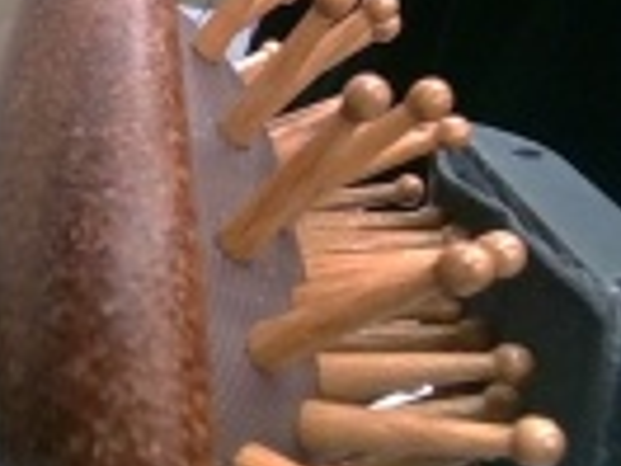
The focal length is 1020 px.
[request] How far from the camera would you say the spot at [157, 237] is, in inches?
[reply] 2.9
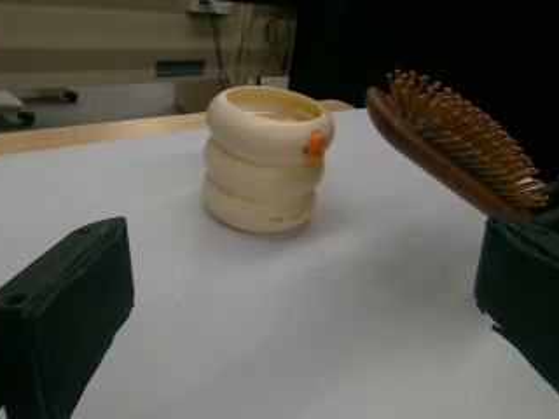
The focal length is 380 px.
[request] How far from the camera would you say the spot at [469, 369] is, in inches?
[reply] 9.6
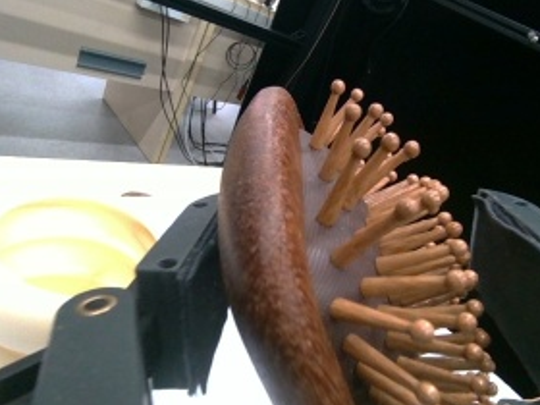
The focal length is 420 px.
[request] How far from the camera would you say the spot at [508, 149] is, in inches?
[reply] 42.8
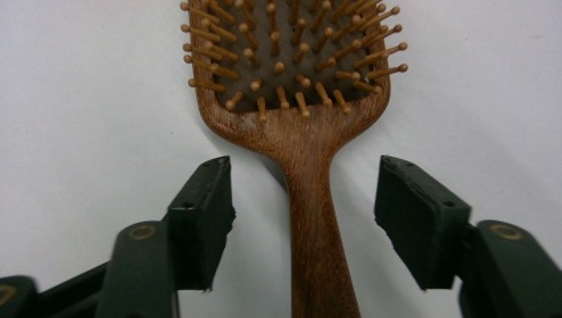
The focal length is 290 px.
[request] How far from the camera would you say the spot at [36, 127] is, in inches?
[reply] 4.9
